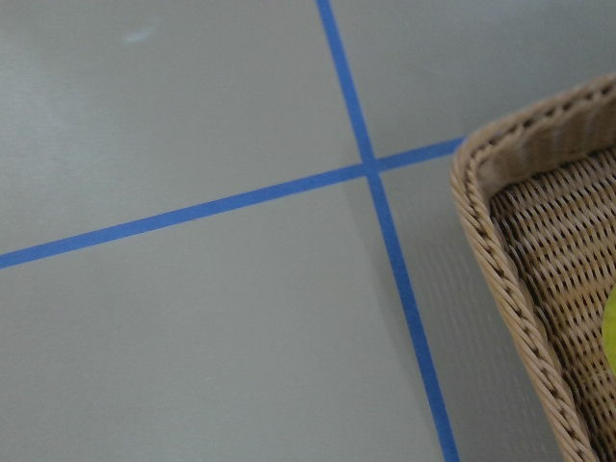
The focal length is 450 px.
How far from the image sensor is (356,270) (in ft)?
1.09

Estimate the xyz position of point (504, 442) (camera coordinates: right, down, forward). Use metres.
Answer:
(0.135, 0.144, 0.306)

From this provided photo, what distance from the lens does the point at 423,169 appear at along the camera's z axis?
34.2cm

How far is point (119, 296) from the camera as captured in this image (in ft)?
1.11

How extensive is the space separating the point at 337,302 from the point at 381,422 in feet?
0.29

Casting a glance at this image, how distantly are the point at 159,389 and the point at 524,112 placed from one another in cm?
31.5

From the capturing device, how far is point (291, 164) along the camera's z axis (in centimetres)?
34.6

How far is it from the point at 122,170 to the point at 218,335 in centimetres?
14.8

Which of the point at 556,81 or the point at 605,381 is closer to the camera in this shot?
the point at 605,381

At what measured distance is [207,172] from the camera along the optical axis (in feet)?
1.14

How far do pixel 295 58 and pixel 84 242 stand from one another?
0.22 m

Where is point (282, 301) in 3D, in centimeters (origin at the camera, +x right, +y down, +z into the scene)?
(-1.9, 5.1, 33.4)

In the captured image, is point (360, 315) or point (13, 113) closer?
point (360, 315)

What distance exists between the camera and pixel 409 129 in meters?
0.35

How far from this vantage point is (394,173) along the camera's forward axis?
1.123ft

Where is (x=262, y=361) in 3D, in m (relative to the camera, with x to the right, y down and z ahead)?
(-0.034, 0.095, 0.330)

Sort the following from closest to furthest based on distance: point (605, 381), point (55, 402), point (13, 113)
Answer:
point (605, 381) < point (55, 402) < point (13, 113)

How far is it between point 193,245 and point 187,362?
0.285ft

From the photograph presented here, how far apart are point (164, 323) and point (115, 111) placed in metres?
0.17

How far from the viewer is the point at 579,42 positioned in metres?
0.35

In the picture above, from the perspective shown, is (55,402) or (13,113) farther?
(13,113)

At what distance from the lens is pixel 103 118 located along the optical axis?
13.97 inches

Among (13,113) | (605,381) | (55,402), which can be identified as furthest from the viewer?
(13,113)
